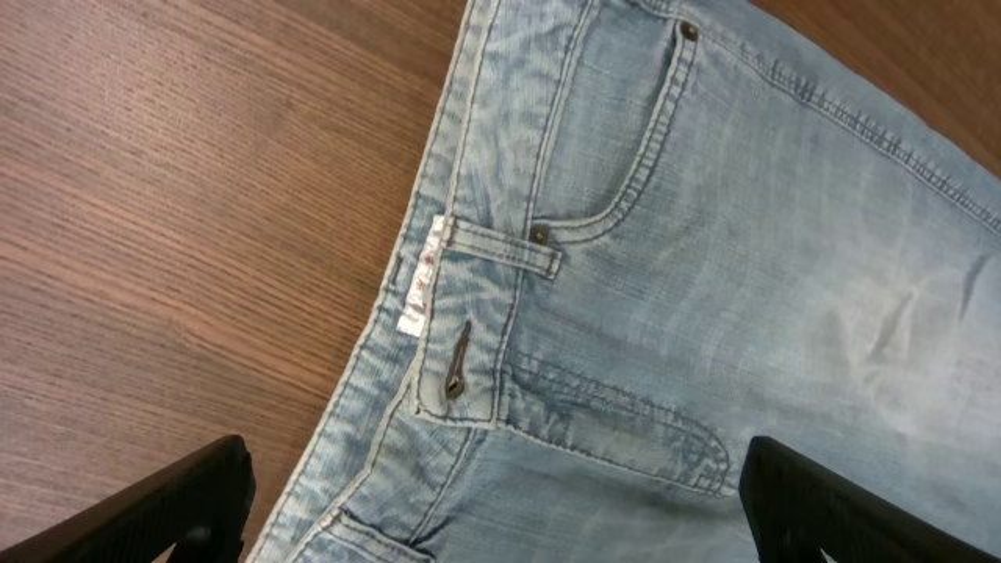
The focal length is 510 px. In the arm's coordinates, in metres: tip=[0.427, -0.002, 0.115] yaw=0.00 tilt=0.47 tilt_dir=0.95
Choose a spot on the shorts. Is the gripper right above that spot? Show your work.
Shorts: pixel (706, 268)
Going straight down, the gripper lands at: (414, 339)
Error right in the image ≈ 0.146 m
Error up in the image ≈ 0.029 m
Image right, in the arm's axes = (cos(yaw), sin(yaw)) = (cos(0.00), sin(0.00)) = (1.000, 0.000)
Image up, in the arm's axes = (-sin(yaw), cos(yaw)) = (0.000, 1.000)
Move = error right * image right + error up * image up = 0.146 * (1.000, 0.000) + 0.029 * (0.000, 1.000) = (0.146, 0.029) m
Goal = tip + move = (0.427, -0.002) + (0.146, 0.029) = (0.573, 0.027) m
Distance to move = sqrt(0.146^2 + 0.029^2) = 0.149 m
Lined up (within 0.02 m)? 0.149 >= 0.02, so no
